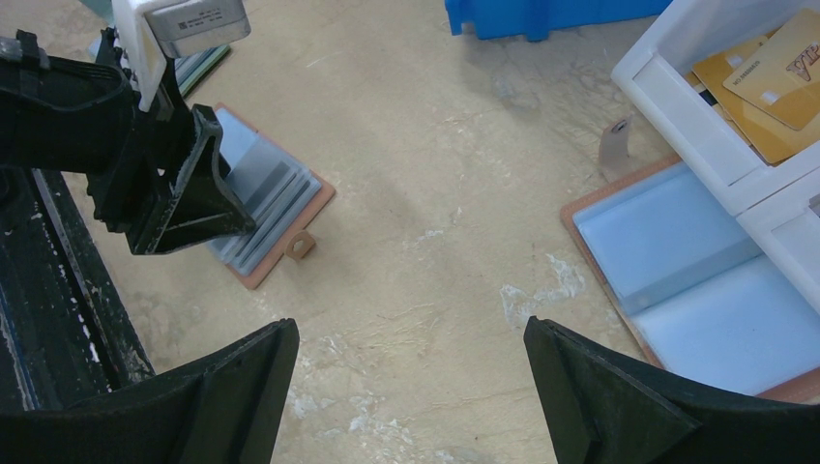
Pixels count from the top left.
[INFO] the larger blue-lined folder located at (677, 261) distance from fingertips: 19.2 centimeters
